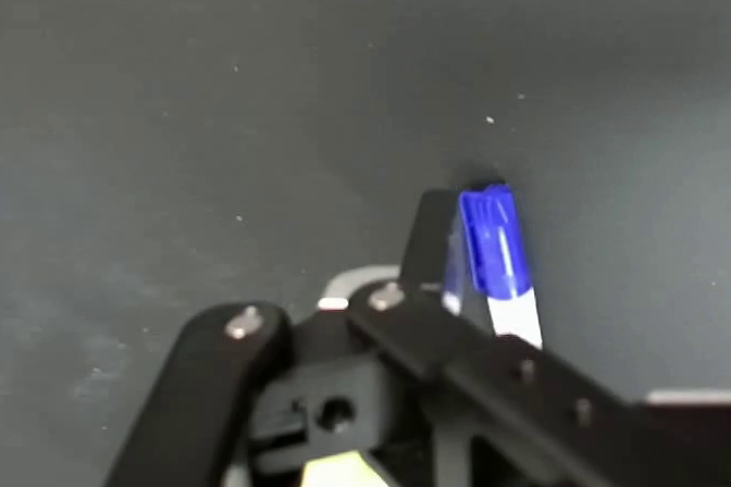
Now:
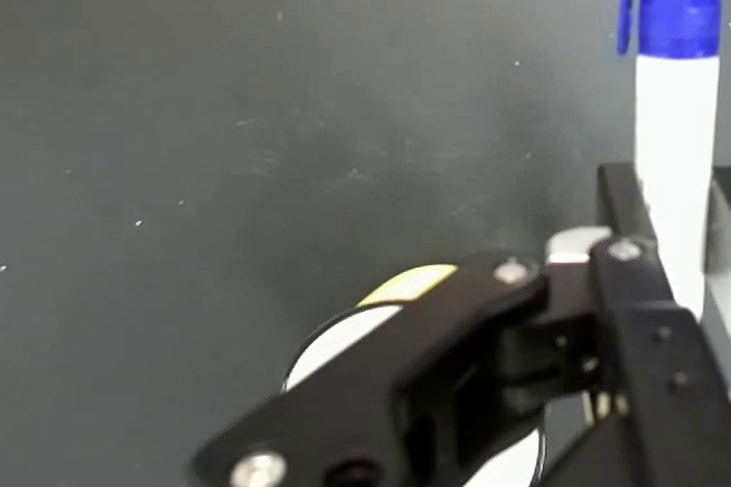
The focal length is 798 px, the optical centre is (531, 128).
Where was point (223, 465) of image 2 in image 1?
on the gripper
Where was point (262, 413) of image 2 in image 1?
on the gripper
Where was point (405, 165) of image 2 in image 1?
[155, 355]
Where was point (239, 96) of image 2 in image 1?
out of view
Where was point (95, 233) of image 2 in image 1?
out of view
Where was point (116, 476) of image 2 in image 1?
out of view
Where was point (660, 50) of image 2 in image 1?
moved
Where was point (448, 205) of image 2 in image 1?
hidden
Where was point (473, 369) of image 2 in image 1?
on the gripper
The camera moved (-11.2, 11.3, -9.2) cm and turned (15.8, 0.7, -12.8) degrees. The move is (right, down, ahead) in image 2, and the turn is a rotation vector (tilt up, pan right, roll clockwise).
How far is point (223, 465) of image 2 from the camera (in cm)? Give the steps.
Same point in image 1: it moves with the camera, so can't triangulate
Estimated depth ≈ 8.3 cm
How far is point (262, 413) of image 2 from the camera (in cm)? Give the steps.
Same point in image 1: it moves with the camera, so can't triangulate
Estimated depth ≈ 9.1 cm
